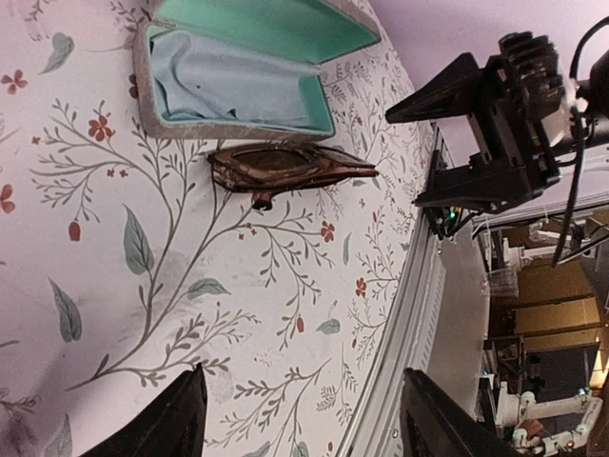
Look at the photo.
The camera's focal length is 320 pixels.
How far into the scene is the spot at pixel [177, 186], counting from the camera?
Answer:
It's about 0.158 m away.
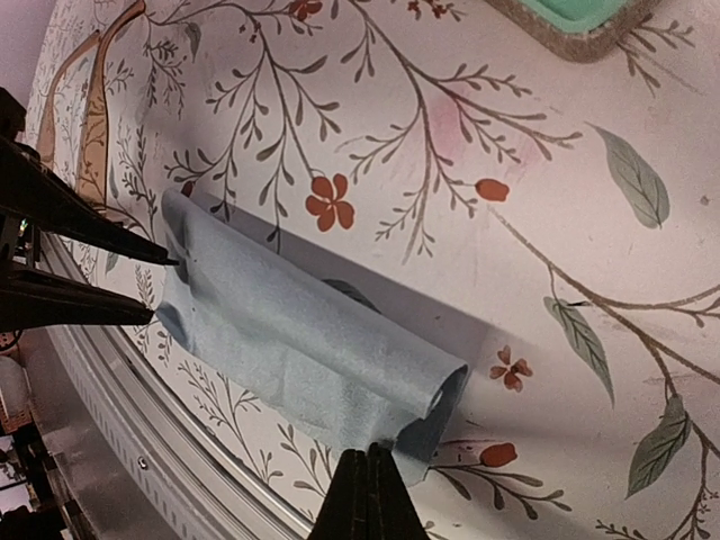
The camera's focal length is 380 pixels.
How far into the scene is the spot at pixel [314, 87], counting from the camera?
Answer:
It's about 0.113 m away.
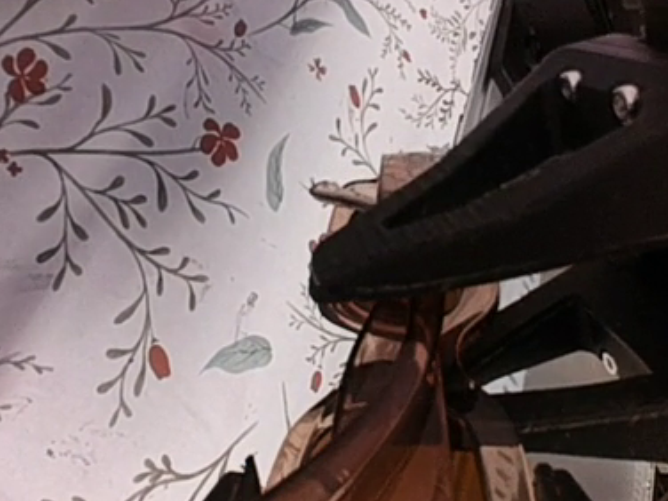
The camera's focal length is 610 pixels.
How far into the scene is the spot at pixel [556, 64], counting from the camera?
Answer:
It's about 0.118 m away.
